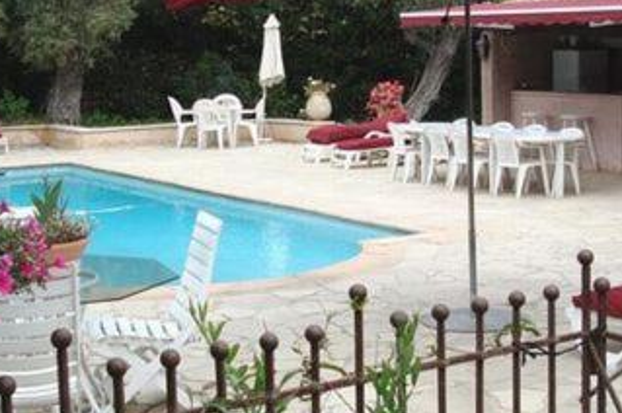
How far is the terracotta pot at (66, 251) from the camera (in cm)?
661.9
